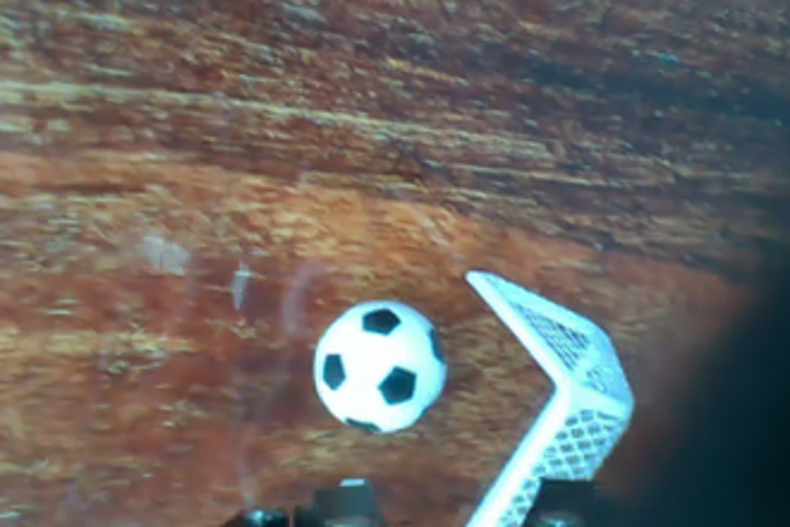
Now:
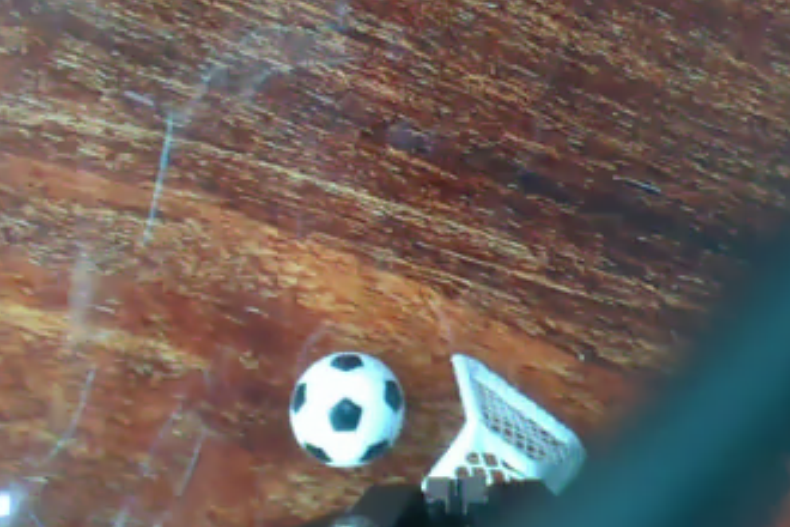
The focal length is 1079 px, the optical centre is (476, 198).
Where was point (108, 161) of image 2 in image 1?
[35, 134]
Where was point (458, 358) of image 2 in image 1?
[475, 276]
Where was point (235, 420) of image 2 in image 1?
[236, 395]
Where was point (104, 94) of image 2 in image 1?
[15, 48]
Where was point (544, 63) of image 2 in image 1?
out of view
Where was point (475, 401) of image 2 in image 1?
[551, 350]
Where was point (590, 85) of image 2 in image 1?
out of view
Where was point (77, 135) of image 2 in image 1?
out of view
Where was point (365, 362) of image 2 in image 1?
[399, 315]
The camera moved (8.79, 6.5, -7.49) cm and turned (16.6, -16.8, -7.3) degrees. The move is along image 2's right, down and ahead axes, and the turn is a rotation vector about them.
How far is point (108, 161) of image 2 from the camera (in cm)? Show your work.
Same point in image 1: (35, 134)
Lens distortion: small
With the camera's turn undone = (35, 134) rotated by (-16.6, 16.8, 7.3) degrees = (361, 412)
Parallax in x = 361 - 108 = 253 px
Pixels from centre = 361 - 476 = -115 px
Depth = (focal length * move right - pixels from centre * move ahead) / parallax = (1079 * 8.79 - (-115) * (-7.49)) / 253 = (9484.41 - 861.35) / 253 = 8623.06 / 253 = 34.1 cm
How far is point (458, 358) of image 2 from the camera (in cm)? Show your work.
Same point in image 1: (475, 276)
Lens distortion: small
With the camera's turn undone = (475, 276) rotated by (-16.6, 16.8, 7.3) degrees = (780, 640)
Parallax in x = 780 - 458 = 322 px
Pixels from centre = 780 - 476 = 304 px
Depth = (focal length * move right - pixels from centre * move ahead) / parallax = (1079 * 8.79 - 304 * (-7.49)) / 322 = (9484.41 - (-2276.96)) / 322 = 11761.37 / 322 = 36.5 cm
